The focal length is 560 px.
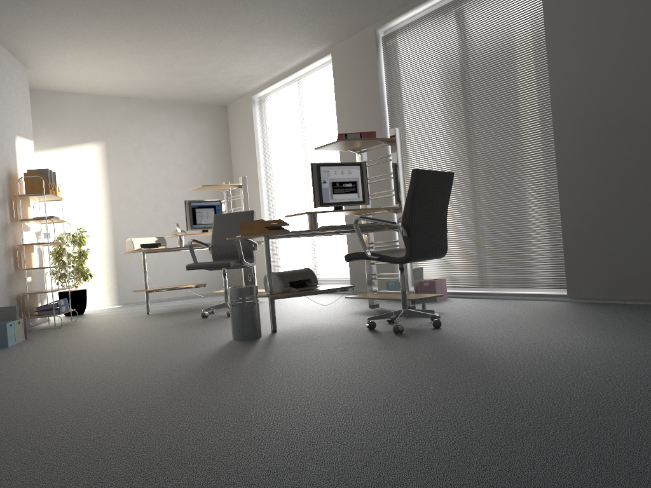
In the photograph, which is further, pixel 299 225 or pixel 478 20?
pixel 299 225

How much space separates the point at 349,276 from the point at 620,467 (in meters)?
5.44

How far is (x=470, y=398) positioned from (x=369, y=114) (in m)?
4.72

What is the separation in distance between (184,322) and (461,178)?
2.98m

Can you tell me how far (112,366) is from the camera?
10.9 feet

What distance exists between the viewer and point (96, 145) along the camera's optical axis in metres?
7.86

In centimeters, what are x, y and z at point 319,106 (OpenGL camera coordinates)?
(-8, 181, -740)

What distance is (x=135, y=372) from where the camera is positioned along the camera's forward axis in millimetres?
3120

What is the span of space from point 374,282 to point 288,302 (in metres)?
1.58

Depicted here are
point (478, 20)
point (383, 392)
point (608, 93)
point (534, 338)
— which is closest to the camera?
point (383, 392)

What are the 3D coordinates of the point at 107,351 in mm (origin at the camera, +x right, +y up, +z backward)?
(-1517, -751, -3928)

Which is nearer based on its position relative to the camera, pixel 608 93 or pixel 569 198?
pixel 608 93

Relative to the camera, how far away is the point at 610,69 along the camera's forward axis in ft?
13.6

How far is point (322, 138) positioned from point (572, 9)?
347 centimetres

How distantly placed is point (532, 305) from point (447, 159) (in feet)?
5.86

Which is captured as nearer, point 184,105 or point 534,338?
point 534,338

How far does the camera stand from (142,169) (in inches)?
324

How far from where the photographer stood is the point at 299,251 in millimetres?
7792

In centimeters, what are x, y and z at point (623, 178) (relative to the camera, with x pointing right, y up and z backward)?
(219, 48, -413)

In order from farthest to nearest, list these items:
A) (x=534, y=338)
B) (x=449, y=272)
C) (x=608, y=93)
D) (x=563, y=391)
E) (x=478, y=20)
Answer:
(x=449, y=272), (x=478, y=20), (x=608, y=93), (x=534, y=338), (x=563, y=391)

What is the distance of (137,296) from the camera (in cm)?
808

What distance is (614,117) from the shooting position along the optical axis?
4.16 metres

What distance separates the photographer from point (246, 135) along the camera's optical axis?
8635 mm
